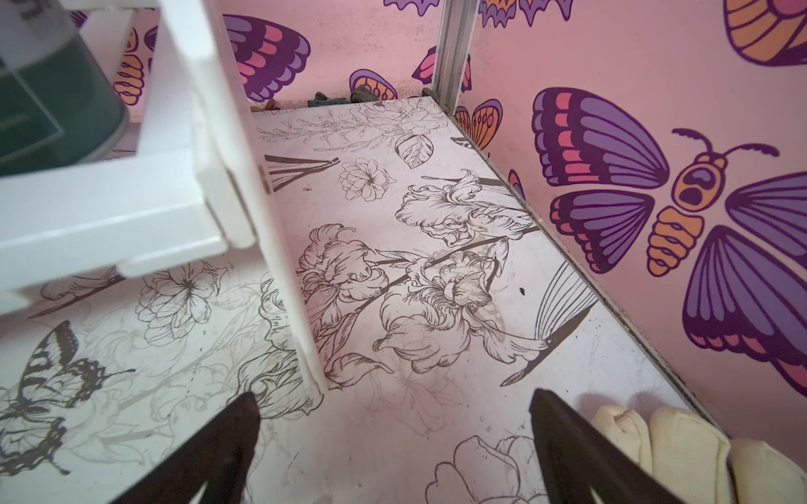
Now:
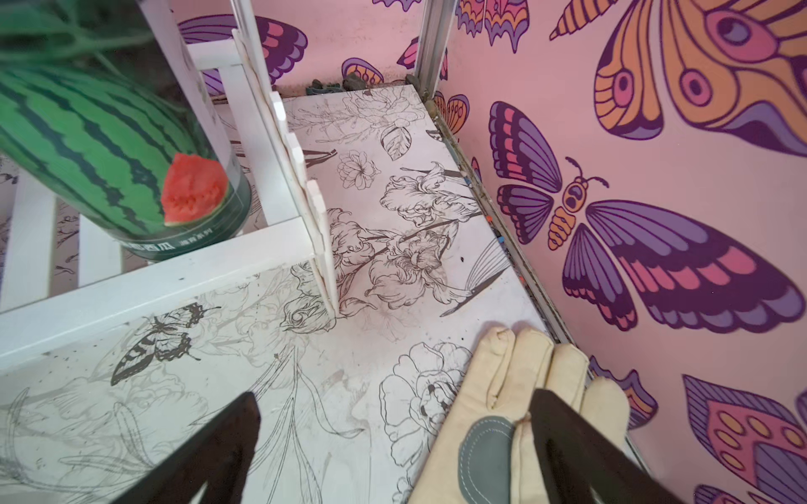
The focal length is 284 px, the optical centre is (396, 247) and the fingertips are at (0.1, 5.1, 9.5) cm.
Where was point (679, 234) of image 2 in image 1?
out of view
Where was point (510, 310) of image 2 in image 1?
[618, 373]
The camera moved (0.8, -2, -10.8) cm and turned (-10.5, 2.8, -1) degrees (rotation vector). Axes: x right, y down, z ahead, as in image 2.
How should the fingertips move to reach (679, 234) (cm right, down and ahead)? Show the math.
Match in image 1: out of view, so can't triangulate
Estimated depth ≈ 22.3 cm
Right of the camera = (x - centre x) * depth / focal length = (679 - 396) * 22.3 / 284 = 22.2 cm
Down from the camera = (y - centre y) * depth / focal length = (234 - 247) * 22.3 / 284 = -1.0 cm
Offset = (right, down, depth) - fingertips = (22.2, -1.0, 22.3) - (0.1, 5.1, 9.5) = (22.1, -6.1, 12.8) cm
Between the fingers? no
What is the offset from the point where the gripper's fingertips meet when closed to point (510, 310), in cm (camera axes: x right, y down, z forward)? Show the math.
Match in image 1: (618, 373)
Lens distortion: small
Corrected for the turn = (618, 373) rotated by (10.5, -2.8, 1) degrees = (583, 315)
Shift in x = 583 - 510 = 73 px
Pixels from centre = 583 - 396 = 187 px
Depth = (focal length * move right - pixels from centre * move ahead) / shift = (284 * 0.8 - 187 * (-10.8)) / 73 = (227.2 - (-2019.6)) / 73 = 2246.8 / 73 = 30.8 cm
Right of the camera ≈ 12.4 cm
Down from the camera ≈ 6.3 cm
Offset = (right, down, depth) - fingertips = (12.4, 6.3, 30.8) - (0.1, 5.1, 9.5) = (12.3, 1.2, 21.3) cm
Between the fingers? no
